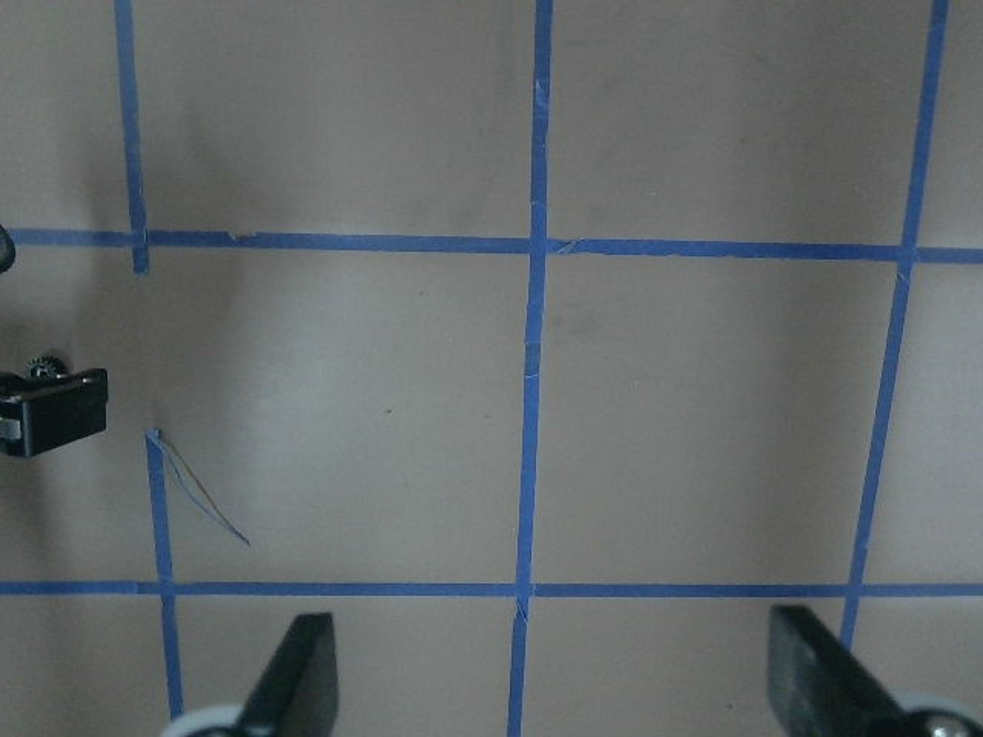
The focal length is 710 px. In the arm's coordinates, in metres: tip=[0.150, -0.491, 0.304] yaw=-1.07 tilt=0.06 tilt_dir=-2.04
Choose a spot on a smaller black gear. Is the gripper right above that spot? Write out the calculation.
Smaller black gear: pixel (46, 364)
Where the gripper would land: (497, 380)
Error right in the image ≈ -0.284 m
Error up in the image ≈ 0.019 m
Image right, in the arm's axes = (cos(yaw), sin(yaw)) = (cos(-1.07), sin(-1.07)) = (0.480, -0.877)
Image up, in the arm's axes = (-sin(yaw), cos(yaw)) = (0.877, 0.480)
Move = error right × image right + error up × image up = -0.284 × (0.480, -0.877) + 0.019 × (0.877, 0.480) = (-0.120, 0.258) m
New position = tip + move = (0.150, -0.491) + (-0.120, 0.258) = (0.030, -0.233) m
Distance to move = √((-0.120)² + 0.258²) = 0.285 m
Lined up (within 0.02 m)? 0.285 ≥ 0.02, so no
